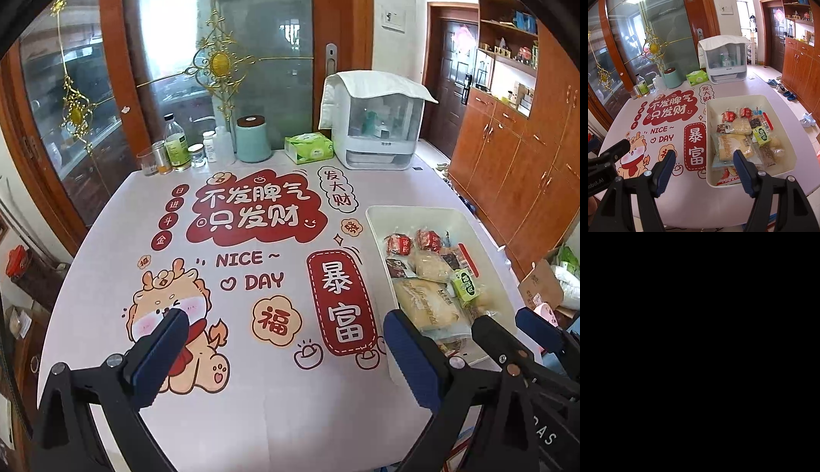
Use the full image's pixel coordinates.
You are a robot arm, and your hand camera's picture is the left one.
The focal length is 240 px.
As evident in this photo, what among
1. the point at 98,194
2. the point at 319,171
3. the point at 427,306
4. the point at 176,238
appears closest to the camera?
the point at 427,306

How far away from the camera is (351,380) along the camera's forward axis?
0.28 metres

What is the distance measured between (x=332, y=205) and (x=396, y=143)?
10.88 inches

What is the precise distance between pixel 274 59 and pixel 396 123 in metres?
0.41

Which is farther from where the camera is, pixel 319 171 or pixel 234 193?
pixel 319 171

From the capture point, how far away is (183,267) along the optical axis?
16.55 inches

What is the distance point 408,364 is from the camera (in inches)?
3.02

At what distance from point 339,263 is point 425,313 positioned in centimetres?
19.0

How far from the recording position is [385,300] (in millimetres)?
319

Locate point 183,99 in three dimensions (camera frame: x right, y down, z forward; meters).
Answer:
(-0.337, -0.444, 0.613)

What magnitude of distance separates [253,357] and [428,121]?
3.43m

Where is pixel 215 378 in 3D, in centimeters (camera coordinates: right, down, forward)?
(-10.7, 20.3, 28.1)

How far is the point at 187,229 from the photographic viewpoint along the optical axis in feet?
1.62

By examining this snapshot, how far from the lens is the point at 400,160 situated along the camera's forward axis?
2.112 ft

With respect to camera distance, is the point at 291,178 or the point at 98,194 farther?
the point at 98,194

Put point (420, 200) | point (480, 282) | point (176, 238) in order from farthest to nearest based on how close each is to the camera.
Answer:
1. point (420, 200)
2. point (176, 238)
3. point (480, 282)

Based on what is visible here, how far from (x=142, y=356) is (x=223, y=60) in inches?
29.84

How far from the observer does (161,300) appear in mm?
368

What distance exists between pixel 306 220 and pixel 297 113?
1.397 feet

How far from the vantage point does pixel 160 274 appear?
40.9cm

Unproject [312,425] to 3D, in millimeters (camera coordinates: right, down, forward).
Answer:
(31, 248, 235)

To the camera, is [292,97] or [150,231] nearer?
[150,231]

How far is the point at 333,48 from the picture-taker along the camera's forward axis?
1.758ft
